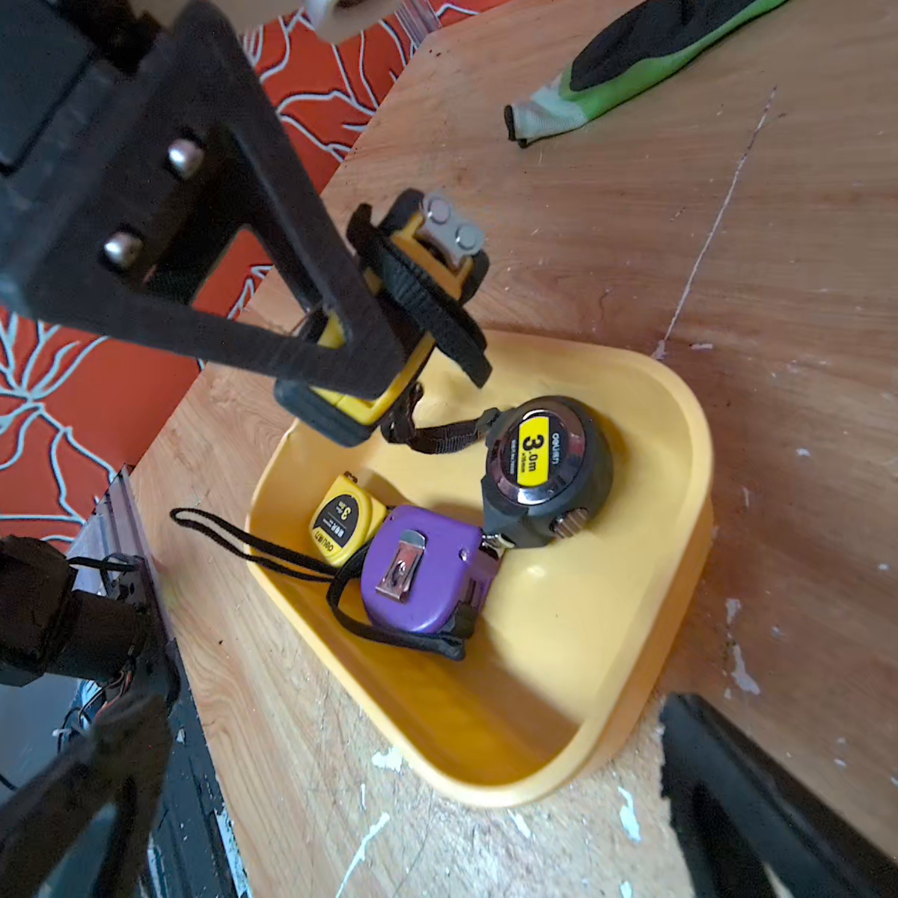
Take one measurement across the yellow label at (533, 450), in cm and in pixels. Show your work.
True size ≈ 3.3 cm
Edge pixels: (533, 416), (533, 486)
Apparent size = 486 - 416 = 70 px
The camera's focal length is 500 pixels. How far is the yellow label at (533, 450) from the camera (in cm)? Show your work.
Depth = focal length × true size / apparent size = 500 × 3.3 / 70 = 23.6 cm
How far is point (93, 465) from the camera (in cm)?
68.2
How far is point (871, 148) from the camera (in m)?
0.242
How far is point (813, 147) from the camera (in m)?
0.261
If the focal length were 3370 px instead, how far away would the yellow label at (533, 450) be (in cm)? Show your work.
Depth = focal length × true size / apparent size = 3370 × 3.3 / 70 = 158.9 cm
